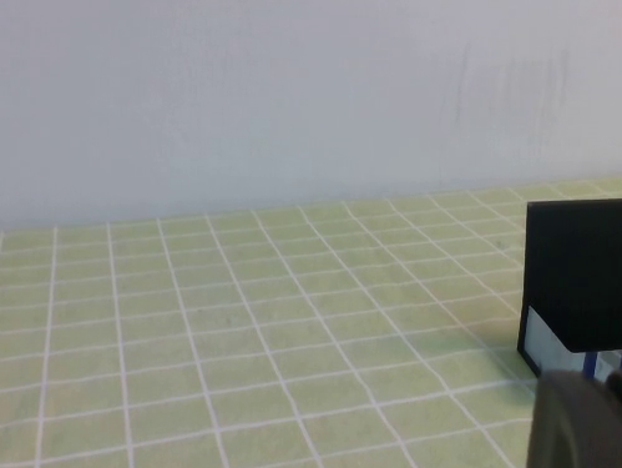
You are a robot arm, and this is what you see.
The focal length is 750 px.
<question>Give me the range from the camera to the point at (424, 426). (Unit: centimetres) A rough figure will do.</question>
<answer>roughly 43 centimetres</answer>
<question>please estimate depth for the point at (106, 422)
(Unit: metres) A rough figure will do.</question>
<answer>roughly 0.43 metres</answer>
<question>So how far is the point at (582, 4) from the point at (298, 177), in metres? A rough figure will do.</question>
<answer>roughly 0.34 metres</answer>
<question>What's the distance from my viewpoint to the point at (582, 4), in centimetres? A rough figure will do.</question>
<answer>roughly 80 centimetres</answer>
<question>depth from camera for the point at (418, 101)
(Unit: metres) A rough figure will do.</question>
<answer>roughly 0.79 metres</answer>
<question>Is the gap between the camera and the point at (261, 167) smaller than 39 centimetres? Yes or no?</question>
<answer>no</answer>
